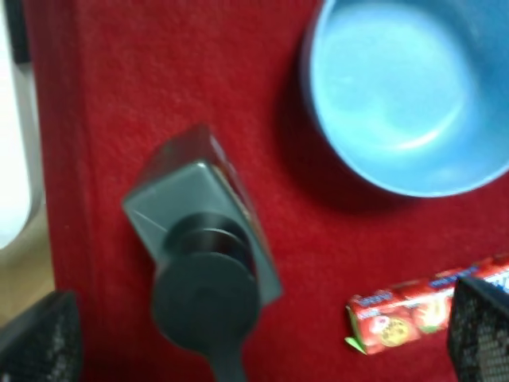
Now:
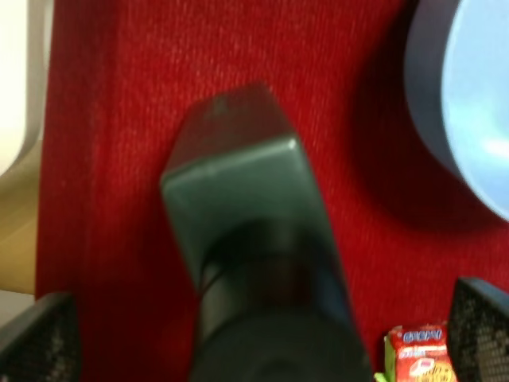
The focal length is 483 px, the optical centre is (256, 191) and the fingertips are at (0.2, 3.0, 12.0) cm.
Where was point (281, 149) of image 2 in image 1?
[194, 169]
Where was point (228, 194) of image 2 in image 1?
[167, 203]
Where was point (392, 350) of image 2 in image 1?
[353, 315]
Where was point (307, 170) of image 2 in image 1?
[216, 179]
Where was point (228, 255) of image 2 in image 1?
[172, 239]
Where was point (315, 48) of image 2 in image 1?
[238, 92]
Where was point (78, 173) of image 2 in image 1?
[76, 218]
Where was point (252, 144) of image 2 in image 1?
[177, 169]
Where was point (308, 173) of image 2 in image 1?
[218, 180]
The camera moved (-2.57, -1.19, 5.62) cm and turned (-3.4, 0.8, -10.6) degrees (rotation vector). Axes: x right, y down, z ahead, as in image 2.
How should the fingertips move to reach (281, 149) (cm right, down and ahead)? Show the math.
In image 1: (194, 169)
Lens distortion: small
Corrected for the turn = (194, 169) rotated by (3.4, -0.8, 10.6) degrees = (195, 129)
Disparity in x = 195 - 281 = -86 px
Pixels from centre = 195 - 256 = -61 px
Depth = (focal length · move right - pixels from centre · move ahead) / disparity = (483 · (-2.57) - (-61) · 5.62) / (-86) = (-1241.31 - (-342.82)) / (-86) = -898.49 / (-86) = 10.4 cm
Right of the camera = (x - centre x) · depth / focal length = (281 - 256) · 10.4 / 483 = 0.5 cm
Down from the camera = (y - centre y) · depth / focal length = (149 - 191) · 10.4 / 483 = -0.9 cm
From the fingertips = (right, down, depth) - fingertips = (0.5, -0.9, 10.4) - (0.2, 3.0, 12.0) = (0.3, -3.9, -1.6) cm
If I closed now, would that point be between the fingertips? no
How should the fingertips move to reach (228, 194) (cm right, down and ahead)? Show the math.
In image 1: (167, 203)
Lens distortion: small
Corrected for the turn = (167, 203) rotated by (3.4, -0.8, 10.6) degrees = (162, 157)
Disparity in x = 162 - 228 = -66 px
Pixels from centre = 162 - 256 = -94 px
Depth = (focal length · move right - pixels from centre · move ahead) / disparity = (483 · (-2.57) - (-94) · 5.62) / (-66) = (-1241.31 - (-528.28)) / (-66) = -713.03 / (-66) = 10.8 cm
Right of the camera = (x - centre x) · depth / focal length = (228 - 256) · 10.8 / 483 = -0.6 cm
Down from the camera = (y - centre y) · depth / focal length = (194 - 191) · 10.8 / 483 = 0.1 cm
From the fingertips = (right, down, depth) - fingertips = (-0.6, 0.1, 10.8) - (0.2, 3.0, 12.0) = (-0.8, -2.9, -1.2) cm
If I closed now, would that point be between the fingertips? no
